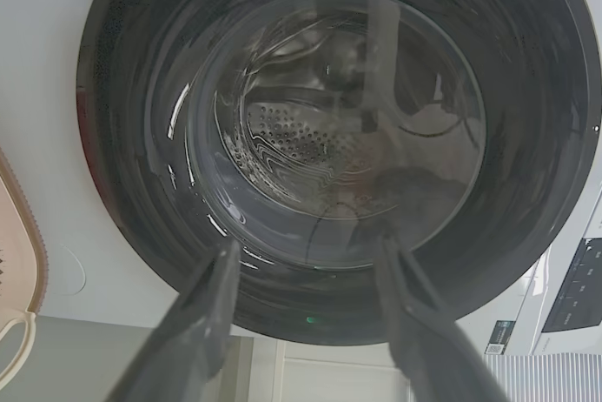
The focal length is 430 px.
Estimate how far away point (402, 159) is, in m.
0.49
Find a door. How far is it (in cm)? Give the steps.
Position in the image: (542, 140)
Opposite edges: (82, 134), (597, 134)
Size in pixels = 597 - 82 = 515 px
Real size: about 49.0 cm
Distance from the camera = focal length * real size / size in pixels = 430 * 49.0 / 515 = 40.9 cm
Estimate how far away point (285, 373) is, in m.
2.02
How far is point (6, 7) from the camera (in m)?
0.41
